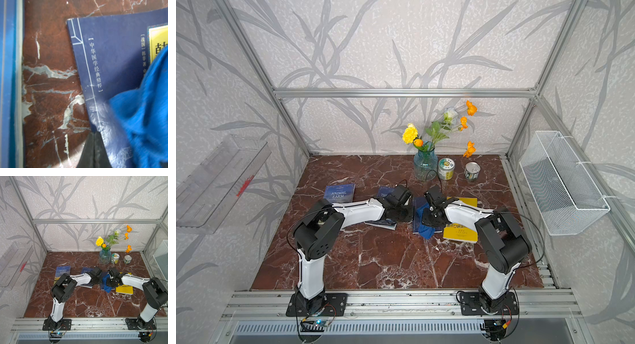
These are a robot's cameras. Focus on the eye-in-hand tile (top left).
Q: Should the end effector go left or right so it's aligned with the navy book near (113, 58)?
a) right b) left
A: a
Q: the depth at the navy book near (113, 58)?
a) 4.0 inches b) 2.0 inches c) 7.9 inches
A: a
